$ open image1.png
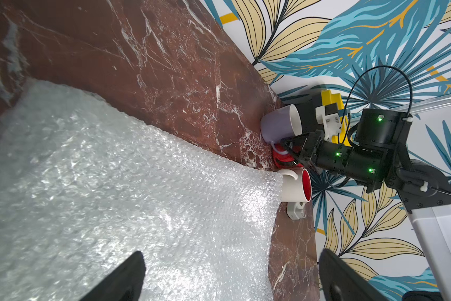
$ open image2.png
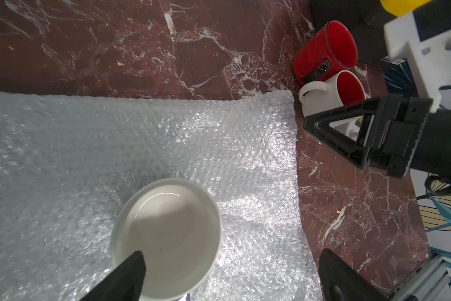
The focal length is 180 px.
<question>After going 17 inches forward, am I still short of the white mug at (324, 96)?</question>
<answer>no</answer>
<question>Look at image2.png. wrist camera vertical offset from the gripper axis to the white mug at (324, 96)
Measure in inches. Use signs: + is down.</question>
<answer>-1.4</answer>
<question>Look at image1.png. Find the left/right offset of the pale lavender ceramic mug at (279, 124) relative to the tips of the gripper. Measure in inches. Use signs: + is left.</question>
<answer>-4.8</answer>
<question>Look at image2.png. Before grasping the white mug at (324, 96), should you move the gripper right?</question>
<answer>yes</answer>
